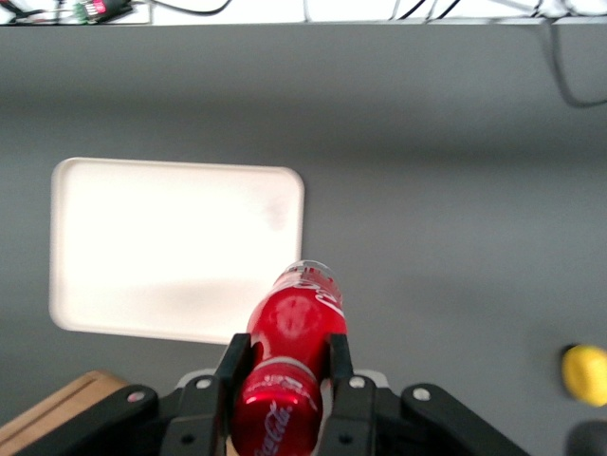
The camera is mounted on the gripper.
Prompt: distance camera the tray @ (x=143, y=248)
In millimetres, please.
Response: Estimated at 558 mm.

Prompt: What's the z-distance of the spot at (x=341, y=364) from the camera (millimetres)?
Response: It's 121 mm away.

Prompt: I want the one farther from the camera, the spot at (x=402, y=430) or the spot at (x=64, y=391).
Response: The spot at (x=64, y=391) lies farther out.

